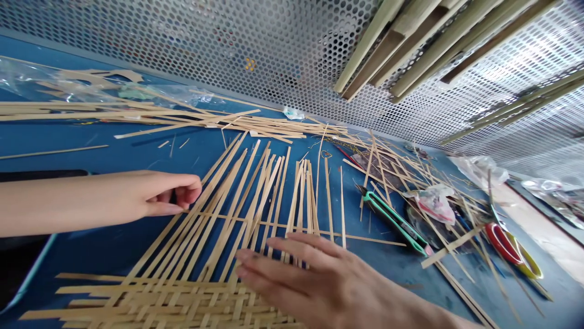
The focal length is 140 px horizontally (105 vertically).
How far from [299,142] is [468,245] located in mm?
424

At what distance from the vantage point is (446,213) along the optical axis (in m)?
0.30

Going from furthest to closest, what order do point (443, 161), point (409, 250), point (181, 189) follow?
point (443, 161) → point (409, 250) → point (181, 189)

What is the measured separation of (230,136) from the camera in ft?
0.90

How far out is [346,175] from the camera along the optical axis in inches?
12.04

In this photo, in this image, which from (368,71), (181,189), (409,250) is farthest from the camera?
(368,71)

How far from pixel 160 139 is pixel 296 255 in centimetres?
28.4

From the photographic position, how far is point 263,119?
338 mm

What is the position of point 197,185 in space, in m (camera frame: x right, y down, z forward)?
(-0.120, 0.035, 0.179)

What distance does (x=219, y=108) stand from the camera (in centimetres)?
32.7

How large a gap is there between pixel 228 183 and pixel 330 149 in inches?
9.62

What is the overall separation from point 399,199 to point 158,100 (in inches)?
21.72

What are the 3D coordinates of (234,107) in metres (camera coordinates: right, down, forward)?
(-0.145, -0.180, 0.345)

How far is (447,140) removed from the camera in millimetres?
502

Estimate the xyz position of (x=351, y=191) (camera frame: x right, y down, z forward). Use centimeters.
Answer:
(10.9, 6.9, 27.5)

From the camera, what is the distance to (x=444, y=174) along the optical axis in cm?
43.3

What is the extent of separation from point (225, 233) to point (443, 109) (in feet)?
2.04

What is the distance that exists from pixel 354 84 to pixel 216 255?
0.46 metres

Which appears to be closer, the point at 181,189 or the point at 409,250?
the point at 181,189

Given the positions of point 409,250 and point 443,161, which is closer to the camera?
point 409,250

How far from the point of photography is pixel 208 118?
0.895 ft

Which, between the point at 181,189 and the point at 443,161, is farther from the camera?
the point at 443,161

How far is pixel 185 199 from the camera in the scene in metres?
0.17
